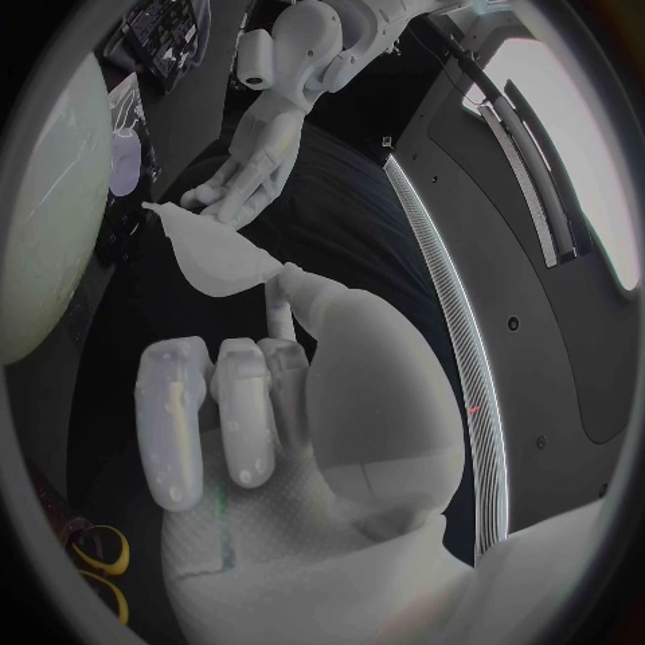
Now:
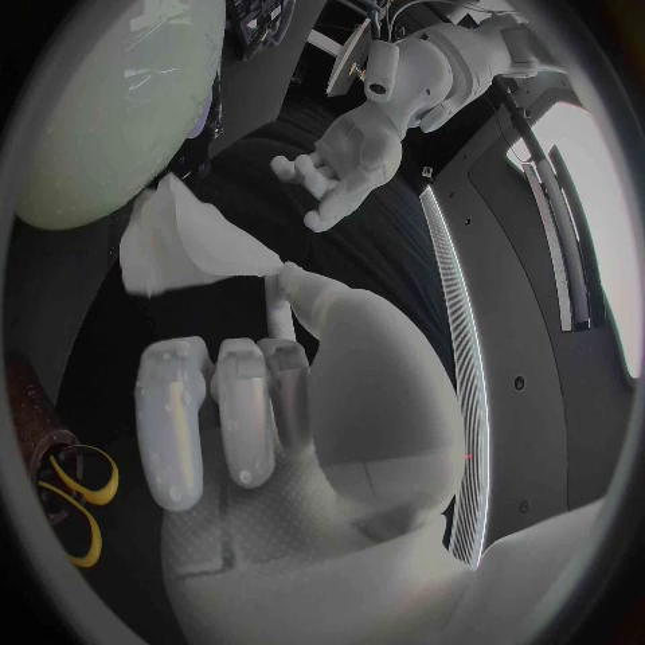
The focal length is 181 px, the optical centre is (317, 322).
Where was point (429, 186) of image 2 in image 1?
[391, 155]
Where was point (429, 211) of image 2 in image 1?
[395, 179]
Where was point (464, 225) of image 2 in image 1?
[431, 183]
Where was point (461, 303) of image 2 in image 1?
[441, 258]
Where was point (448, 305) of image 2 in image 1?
[428, 264]
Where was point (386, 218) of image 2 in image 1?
[352, 199]
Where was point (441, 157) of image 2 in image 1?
[397, 123]
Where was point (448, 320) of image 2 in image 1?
[431, 280]
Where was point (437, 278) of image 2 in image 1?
[413, 242]
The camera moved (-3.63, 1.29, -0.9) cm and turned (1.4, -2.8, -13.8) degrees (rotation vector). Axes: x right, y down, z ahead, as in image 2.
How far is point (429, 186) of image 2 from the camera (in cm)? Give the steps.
Match in image 1: (391, 155)
Lens distortion: too large to triangulate
Depth by eye ≈ 207.2 cm
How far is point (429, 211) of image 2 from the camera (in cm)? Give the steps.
Match in image 1: (395, 179)
Lens distortion: too large to triangulate
Depth by eye ≈ 194.2 cm
